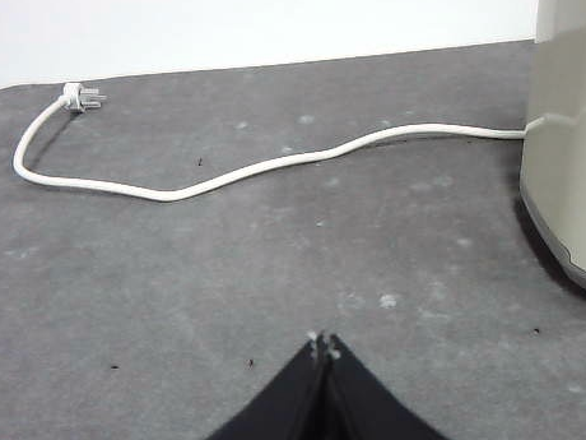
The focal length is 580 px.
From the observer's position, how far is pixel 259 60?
764 millimetres

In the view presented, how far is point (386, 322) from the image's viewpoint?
30.9cm

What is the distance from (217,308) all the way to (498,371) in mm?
159

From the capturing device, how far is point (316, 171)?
1.563ft

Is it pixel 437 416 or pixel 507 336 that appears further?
pixel 507 336

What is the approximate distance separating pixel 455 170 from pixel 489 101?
15.6 cm

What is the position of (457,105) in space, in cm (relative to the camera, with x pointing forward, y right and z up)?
(57.1, 16.4, 11.4)

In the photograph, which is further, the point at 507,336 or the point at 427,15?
the point at 427,15

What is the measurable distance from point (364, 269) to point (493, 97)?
0.315 m

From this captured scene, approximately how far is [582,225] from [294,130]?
0.322m

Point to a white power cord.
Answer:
(231, 177)

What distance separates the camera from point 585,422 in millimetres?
239

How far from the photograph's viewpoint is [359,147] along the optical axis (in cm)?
50.9

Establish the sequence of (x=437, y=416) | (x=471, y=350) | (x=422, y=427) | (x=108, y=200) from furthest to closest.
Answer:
(x=108, y=200) → (x=471, y=350) → (x=437, y=416) → (x=422, y=427)

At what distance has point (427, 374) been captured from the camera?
274 millimetres

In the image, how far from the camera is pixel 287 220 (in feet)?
1.364

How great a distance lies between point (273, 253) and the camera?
0.380m

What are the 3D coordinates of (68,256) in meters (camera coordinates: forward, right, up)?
(0.407, -0.154, -0.026)
